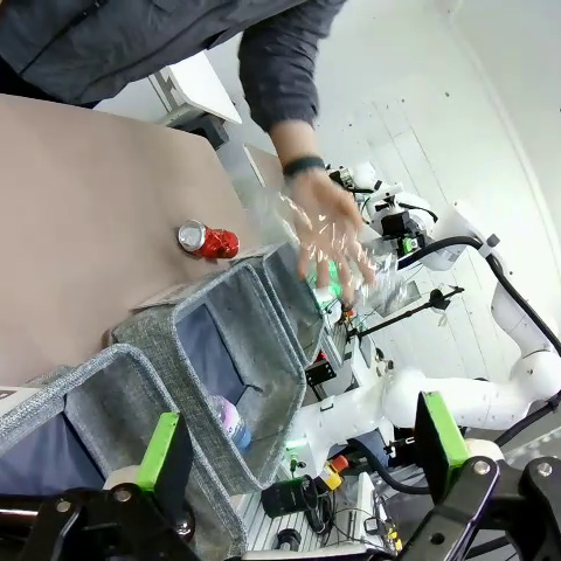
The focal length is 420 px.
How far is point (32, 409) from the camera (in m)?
0.22
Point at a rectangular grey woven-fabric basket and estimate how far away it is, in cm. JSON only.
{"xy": [112, 397], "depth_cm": 34.5}
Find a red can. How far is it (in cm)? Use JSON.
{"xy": [200, 240], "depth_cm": 66.4}
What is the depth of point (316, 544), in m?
0.96
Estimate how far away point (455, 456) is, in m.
0.09
